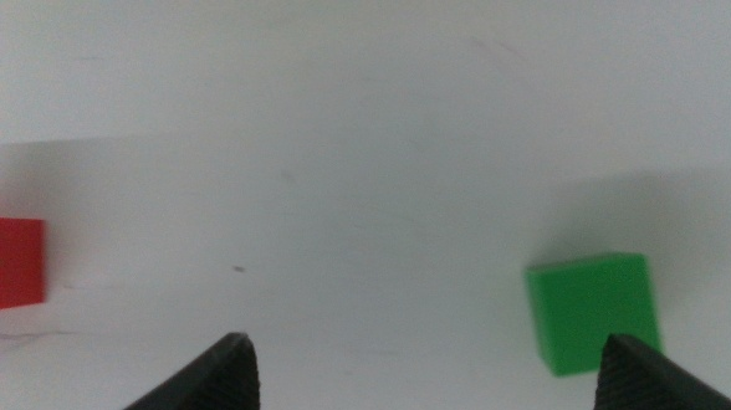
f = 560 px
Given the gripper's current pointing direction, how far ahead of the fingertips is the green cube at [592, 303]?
13 cm
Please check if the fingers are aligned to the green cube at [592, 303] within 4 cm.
No
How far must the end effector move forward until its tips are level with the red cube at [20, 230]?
20 cm
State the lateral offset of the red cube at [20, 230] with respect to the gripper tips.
Left by 22 cm
